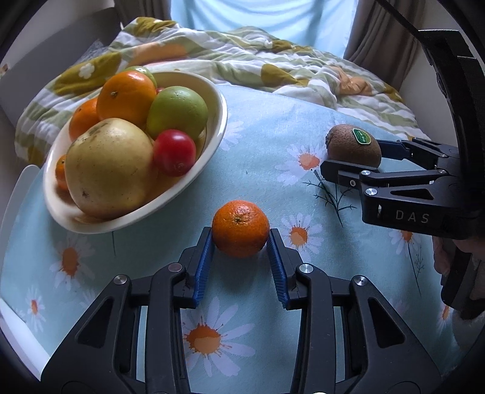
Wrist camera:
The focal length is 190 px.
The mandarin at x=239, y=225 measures 3.5 centimetres across.
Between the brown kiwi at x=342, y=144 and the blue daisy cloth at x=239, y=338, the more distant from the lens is the brown kiwi.
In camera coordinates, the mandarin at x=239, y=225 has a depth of 10.5 centimetres.
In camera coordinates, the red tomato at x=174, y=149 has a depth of 10.5 centimetres.
